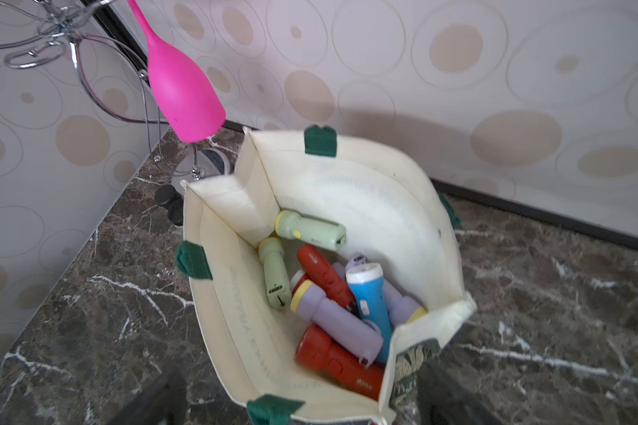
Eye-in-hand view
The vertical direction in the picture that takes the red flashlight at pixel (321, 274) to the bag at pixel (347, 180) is up.
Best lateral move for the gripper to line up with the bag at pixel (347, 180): right.
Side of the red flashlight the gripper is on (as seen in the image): left
